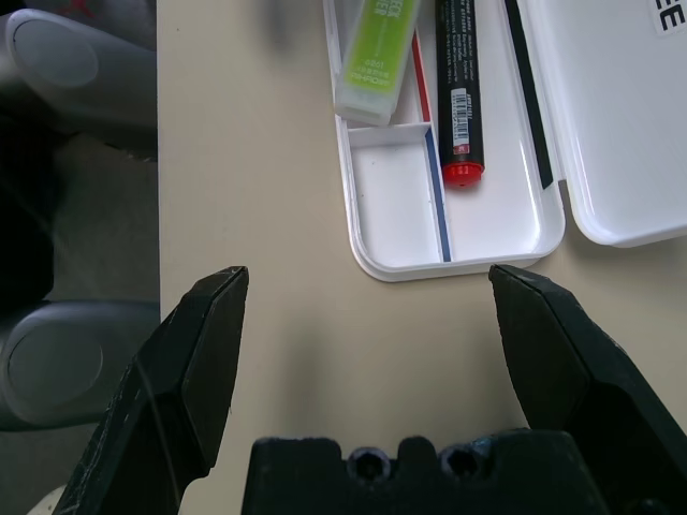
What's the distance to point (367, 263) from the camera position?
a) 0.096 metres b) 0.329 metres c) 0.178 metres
c
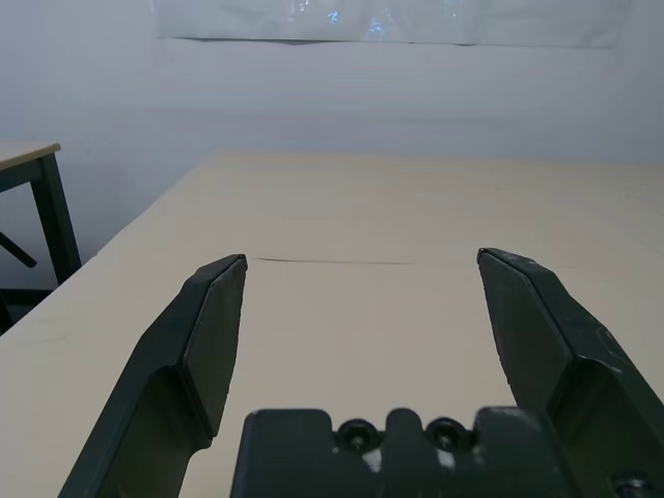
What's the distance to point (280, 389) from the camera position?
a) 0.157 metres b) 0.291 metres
b
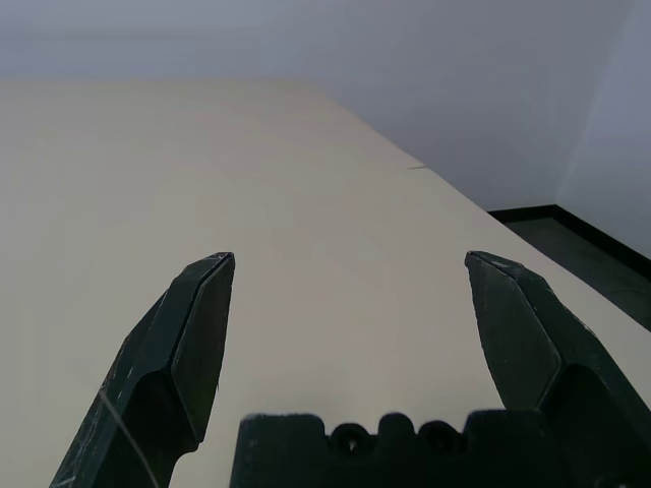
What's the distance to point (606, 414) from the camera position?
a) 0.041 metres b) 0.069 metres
b
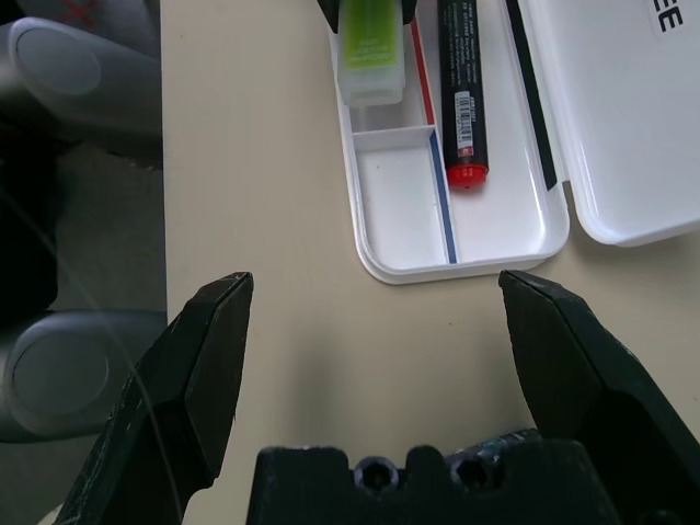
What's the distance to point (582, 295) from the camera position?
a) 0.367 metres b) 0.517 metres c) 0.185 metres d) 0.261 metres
c
